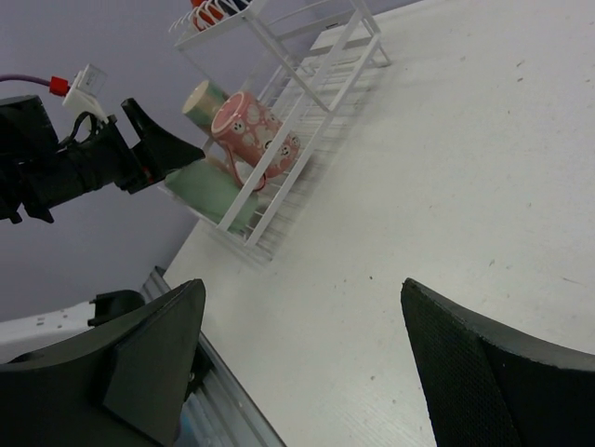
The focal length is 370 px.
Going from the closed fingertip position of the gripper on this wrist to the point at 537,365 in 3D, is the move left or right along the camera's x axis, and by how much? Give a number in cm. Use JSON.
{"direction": "right", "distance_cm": 3.9}

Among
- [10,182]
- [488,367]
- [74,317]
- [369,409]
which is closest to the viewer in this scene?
[488,367]

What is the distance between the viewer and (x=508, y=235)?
1.122 ft

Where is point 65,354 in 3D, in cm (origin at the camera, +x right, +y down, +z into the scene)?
(-4.6, 2.4, 6.9)

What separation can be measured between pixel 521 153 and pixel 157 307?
38.9 cm

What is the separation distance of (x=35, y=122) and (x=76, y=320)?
267mm

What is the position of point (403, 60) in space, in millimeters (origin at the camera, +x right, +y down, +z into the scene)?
(160, -272, 587)

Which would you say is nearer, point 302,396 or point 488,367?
point 488,367

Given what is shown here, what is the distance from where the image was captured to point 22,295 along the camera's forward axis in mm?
720

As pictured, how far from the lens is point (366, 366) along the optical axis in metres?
0.38

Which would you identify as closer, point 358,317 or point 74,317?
point 358,317

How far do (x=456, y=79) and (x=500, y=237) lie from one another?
25.1 cm

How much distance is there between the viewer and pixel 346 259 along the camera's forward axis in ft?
1.53

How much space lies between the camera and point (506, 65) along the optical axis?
441 mm

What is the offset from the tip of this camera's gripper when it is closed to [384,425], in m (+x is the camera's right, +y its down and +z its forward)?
(0.075, 0.162, 0.185)

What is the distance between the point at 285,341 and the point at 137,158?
299 millimetres

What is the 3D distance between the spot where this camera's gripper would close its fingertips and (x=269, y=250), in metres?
0.44

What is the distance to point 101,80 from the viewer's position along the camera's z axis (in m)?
0.46

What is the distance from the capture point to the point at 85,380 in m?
0.07

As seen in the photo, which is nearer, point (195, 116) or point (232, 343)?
point (232, 343)

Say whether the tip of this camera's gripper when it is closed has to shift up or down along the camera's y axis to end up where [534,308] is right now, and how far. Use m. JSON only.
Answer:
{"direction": "down", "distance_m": 0.047}

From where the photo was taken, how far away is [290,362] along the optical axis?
445 millimetres

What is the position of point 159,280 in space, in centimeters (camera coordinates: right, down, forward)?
(-32.0, 11.3, 80.1)

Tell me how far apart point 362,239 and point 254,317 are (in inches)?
7.77

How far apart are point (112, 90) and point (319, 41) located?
1.533ft

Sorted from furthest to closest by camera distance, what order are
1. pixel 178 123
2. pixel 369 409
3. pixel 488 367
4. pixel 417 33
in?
1. pixel 178 123
2. pixel 417 33
3. pixel 369 409
4. pixel 488 367

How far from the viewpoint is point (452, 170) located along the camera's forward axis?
420mm
